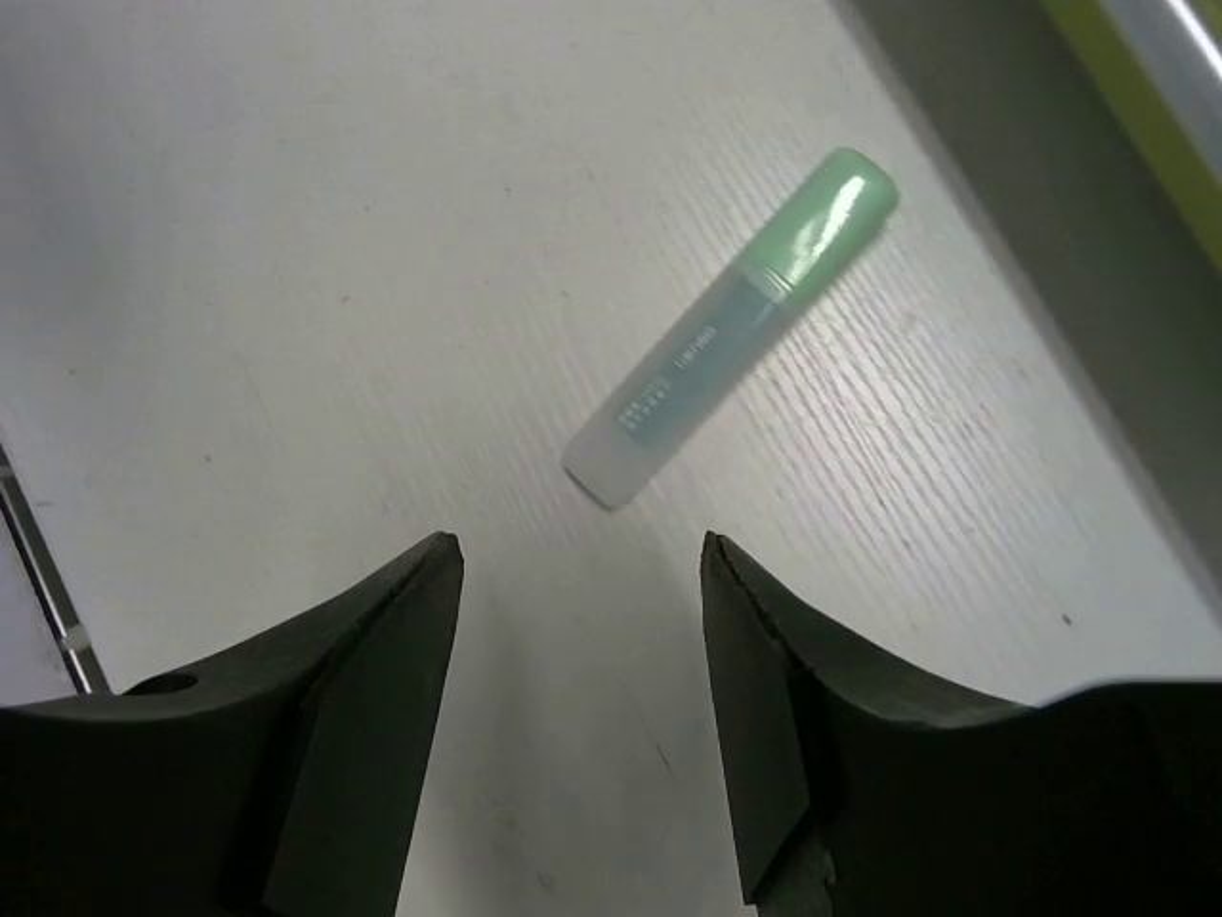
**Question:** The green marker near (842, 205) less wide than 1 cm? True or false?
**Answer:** False

